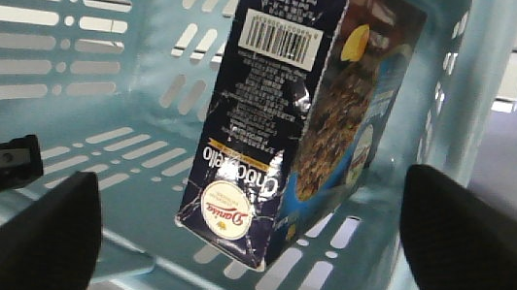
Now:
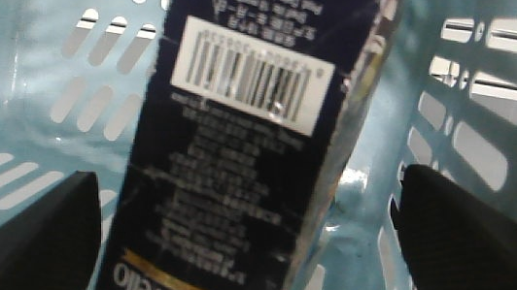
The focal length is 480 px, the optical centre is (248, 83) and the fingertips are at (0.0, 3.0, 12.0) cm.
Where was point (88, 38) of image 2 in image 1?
[190, 45]
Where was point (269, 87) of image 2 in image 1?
[289, 45]
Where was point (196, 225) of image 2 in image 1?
[248, 121]
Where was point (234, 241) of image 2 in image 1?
[268, 130]
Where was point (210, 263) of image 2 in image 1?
[255, 142]
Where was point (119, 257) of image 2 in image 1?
[206, 143]
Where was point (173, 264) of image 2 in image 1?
[235, 144]
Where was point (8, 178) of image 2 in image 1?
[130, 142]
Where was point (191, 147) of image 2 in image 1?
[247, 80]
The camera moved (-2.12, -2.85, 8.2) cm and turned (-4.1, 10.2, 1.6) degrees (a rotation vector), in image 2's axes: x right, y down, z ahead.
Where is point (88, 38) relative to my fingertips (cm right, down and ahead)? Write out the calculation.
In image 1: (190, 45)
Lens distortion: small
With the camera's turn undone = (190, 45) rotated by (4.1, -10.2, -1.6) degrees = (98, 11)
Shift in y = 11 - 38 = -27 px
Pixels from centre = 11 - 83 = -72 px
Depth = (focal length · move down - pixels from centre · move ahead) / shift = (480 · (-2.85) - (-72) · 8.2) / (-27) = (-1368 - (-590.4)) / (-27) = -777.6 / (-27) = 28.8 cm
Right of the camera = (x - centre x) · depth / focal length = (88 - 248) · 28.8 / 480 = -9.6 cm
Down from the camera = (y - centre y) · depth / focal length = (38 - 83) · 28.8 / 480 = -2.7 cm
Offset = (right, down, depth) - fingertips = (-9.6, -2.7, 28.8) - (0.0, 3.0, 12.0) = (-9.6, -5.7, 16.8) cm
Would closing now pinch that exact spot? no
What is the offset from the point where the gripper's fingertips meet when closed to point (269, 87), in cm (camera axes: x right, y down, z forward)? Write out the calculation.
In image 1: (289, 45)
Lens distortion: small
With the camera's turn undone = (289, 45) rotated by (4.1, -10.2, -1.6) degrees = (202, 10)
Shift in y = 10 - 87 = -77 px
Pixels from centre = 10 - 83 = -73 px
Depth = (focal length · move down - pixels from centre · move ahead) / shift = (480 · (-2.85) - (-73) · 8.2) / (-77) = (-1368 - (-598.6)) / (-77) = -769.4 / (-77) = 10.0 cm
Right of the camera = (x - centre x) · depth / focal length = (269 - 248) · 10.0 / 480 = 0.4 cm
Down from the camera = (y - centre y) · depth / focal length = (87 - 83) · 10.0 / 480 = 0.1 cm
Offset = (right, down, depth) - fingertips = (0.4, 0.1, 10.0) - (0.0, 3.0, 12.0) = (0.4, -2.9, -2.0) cm
Would closing now pinch that exact spot? no
